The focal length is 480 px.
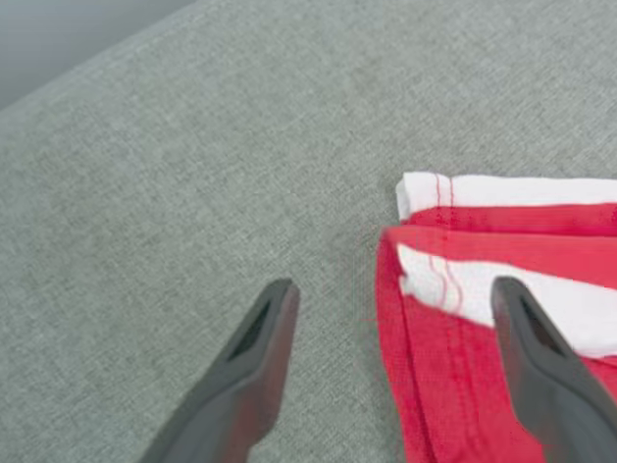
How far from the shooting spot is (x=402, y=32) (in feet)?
0.642

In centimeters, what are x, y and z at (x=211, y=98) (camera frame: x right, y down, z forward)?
(-3.6, -4.9, 18.7)

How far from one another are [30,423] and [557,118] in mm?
213

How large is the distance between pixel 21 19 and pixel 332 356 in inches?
10.74

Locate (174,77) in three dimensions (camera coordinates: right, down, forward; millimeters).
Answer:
(-49, -57, 188)

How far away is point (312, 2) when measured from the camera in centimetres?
19.8

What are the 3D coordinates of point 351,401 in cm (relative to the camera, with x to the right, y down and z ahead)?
(1.4, 5.6, 15.8)

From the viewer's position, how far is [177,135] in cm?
18.3

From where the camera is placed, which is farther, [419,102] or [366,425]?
[419,102]

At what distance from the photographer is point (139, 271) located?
17.0 centimetres

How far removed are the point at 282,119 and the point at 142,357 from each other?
0.095 meters

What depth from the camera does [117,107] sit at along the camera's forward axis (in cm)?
18.5

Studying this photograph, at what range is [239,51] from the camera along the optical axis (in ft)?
0.627

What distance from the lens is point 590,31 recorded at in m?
0.197

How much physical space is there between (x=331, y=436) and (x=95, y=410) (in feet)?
0.238

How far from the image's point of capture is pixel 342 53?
193 millimetres

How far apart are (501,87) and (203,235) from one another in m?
0.129

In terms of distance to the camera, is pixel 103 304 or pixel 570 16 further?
pixel 570 16

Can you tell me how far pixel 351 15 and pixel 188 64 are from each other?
0.223 ft

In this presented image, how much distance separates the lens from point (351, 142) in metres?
0.183

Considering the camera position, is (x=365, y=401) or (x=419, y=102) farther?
(x=419, y=102)
